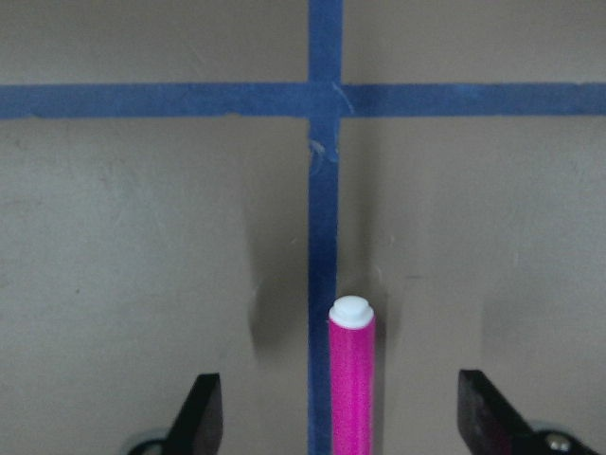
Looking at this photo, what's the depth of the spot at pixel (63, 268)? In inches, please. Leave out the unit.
5.9

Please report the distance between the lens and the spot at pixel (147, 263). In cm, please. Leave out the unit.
15.1

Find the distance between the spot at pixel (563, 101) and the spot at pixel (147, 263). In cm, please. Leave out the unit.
14.6

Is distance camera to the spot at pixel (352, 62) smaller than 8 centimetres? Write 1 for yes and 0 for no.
0

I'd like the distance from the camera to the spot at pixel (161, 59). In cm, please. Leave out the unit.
12.9

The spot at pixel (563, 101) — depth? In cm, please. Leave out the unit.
13.7

